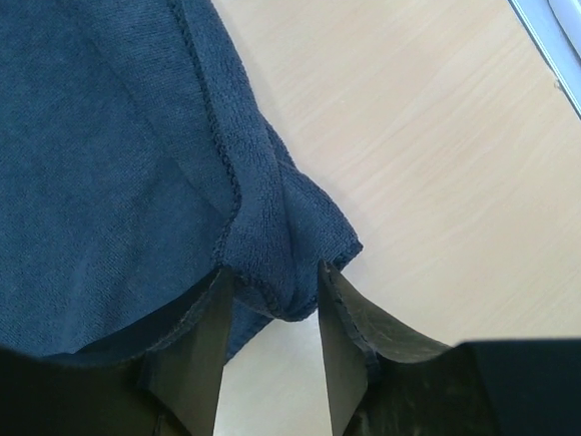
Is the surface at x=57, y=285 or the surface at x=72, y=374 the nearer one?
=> the surface at x=72, y=374
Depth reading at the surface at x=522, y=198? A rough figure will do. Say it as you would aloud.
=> eight inches
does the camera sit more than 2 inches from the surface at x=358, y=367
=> yes
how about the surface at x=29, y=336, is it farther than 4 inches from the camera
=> yes
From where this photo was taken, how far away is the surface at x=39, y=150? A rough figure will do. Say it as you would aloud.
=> seven inches
